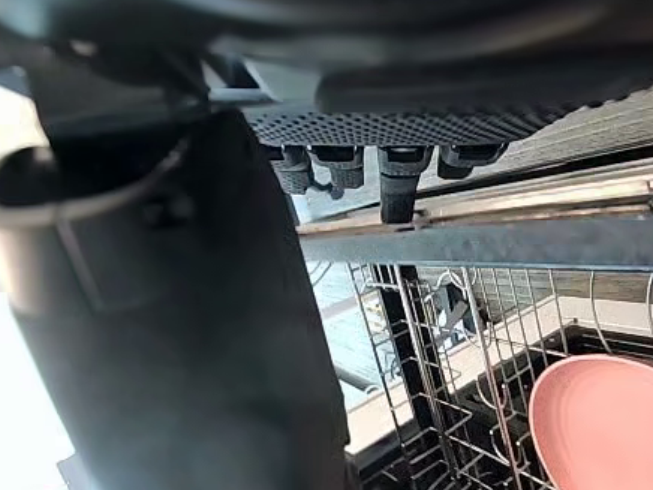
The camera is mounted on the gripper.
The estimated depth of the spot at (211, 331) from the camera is 5.6 centimetres.
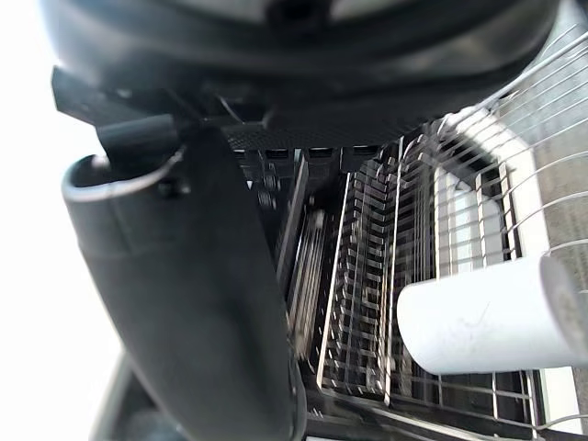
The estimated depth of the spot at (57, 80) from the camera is 4.8 centimetres.
